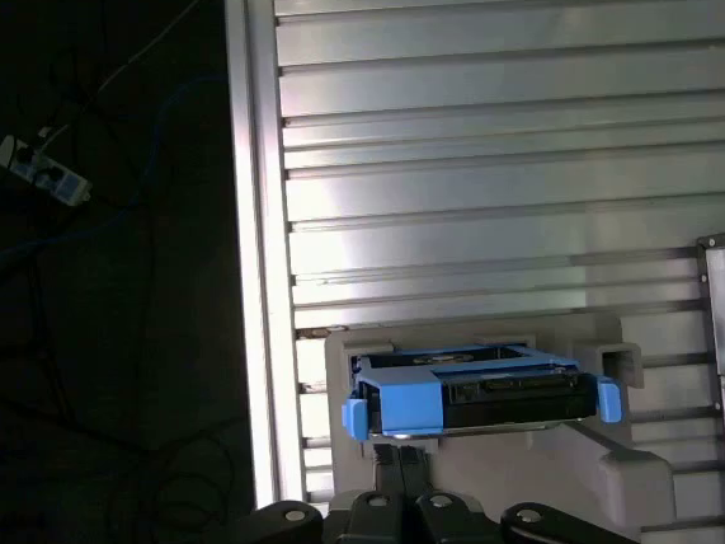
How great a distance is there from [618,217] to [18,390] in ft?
4.34

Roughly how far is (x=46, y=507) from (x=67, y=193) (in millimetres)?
744

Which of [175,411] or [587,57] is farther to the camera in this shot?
[175,411]

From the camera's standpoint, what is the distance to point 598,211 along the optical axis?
377mm

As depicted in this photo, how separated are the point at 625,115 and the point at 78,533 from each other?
4.555 feet

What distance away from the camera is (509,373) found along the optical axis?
231mm

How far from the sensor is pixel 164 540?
1.17 meters

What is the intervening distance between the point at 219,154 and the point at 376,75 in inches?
36.06

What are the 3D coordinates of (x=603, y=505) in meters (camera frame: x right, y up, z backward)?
(0.113, -0.109, -0.232)

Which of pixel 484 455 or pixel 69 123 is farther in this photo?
pixel 69 123

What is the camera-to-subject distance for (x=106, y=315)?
1.19m

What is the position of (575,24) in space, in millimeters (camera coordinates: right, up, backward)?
(164, 190, -384)

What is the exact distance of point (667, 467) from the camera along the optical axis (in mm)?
225

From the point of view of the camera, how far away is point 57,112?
1.20 m

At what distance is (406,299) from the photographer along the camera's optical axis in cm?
37.3

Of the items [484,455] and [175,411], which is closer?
[484,455]

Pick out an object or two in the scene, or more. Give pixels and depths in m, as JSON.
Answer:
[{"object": "grey holder", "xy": [622, 477], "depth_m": 0.224}, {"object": "disk", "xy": [476, 398], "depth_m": 0.216}, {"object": "slatted table", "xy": [464, 151], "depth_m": 0.379}]

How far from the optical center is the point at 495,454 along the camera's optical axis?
360 mm
